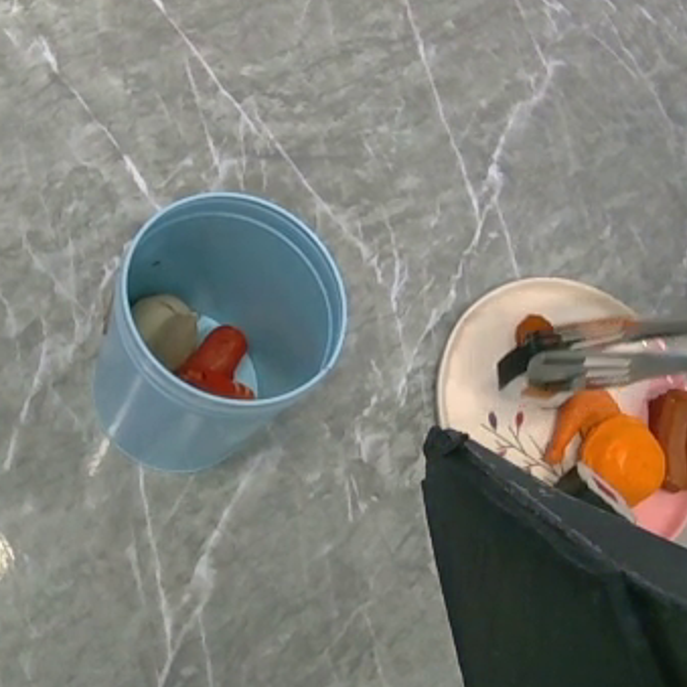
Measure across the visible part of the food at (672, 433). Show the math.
Physical size ~ 7.0 cm
Endpoints: (672, 390), (672, 489)
Apparent size = 489 - 390 = 99 px
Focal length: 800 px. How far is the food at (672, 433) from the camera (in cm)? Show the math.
Depth = focal length * physical size / apparent size = 800 * 7.0 / 99 = 56.6 cm
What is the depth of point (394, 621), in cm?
48.6
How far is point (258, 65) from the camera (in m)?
0.60
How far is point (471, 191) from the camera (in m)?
0.61
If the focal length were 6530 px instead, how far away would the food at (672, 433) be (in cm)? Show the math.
Depth = focal length * physical size / apparent size = 6530 * 7.0 / 99 = 461.7 cm
